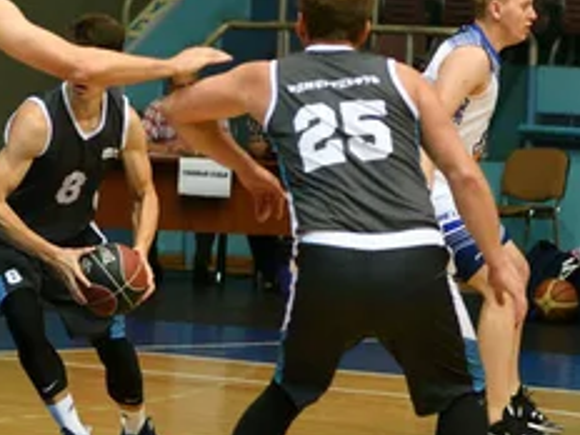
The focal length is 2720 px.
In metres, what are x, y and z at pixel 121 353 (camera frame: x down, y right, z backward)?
(0.50, -0.62, -9.93)

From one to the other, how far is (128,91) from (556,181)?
397 centimetres

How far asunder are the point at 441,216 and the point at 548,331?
6.27m

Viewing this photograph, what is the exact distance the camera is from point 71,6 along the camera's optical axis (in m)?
23.5

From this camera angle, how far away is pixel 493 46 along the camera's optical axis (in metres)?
10.2

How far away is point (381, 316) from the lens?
7385 millimetres

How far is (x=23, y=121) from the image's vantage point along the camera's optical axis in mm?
9744

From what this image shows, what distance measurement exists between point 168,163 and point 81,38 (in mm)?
8107

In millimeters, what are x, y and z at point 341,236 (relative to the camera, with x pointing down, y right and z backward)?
(51, 139, -7403)

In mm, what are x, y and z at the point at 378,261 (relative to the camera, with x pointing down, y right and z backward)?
(118, 240, -7385)

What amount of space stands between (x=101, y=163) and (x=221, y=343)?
203 inches

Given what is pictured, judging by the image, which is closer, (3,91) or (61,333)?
(61,333)

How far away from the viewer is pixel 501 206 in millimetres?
18236

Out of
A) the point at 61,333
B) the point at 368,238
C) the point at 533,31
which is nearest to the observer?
the point at 368,238

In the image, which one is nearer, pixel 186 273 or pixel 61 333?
pixel 61 333

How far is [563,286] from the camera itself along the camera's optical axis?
55.9ft

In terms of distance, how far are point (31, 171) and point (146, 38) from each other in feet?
36.3

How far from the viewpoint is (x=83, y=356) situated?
14169 millimetres

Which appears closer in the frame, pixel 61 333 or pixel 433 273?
pixel 433 273

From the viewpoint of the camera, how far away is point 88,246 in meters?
9.98

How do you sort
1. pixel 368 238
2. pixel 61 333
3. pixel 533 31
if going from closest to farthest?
pixel 368 238 → pixel 61 333 → pixel 533 31

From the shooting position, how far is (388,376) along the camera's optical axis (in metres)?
13.8

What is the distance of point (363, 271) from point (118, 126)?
274cm
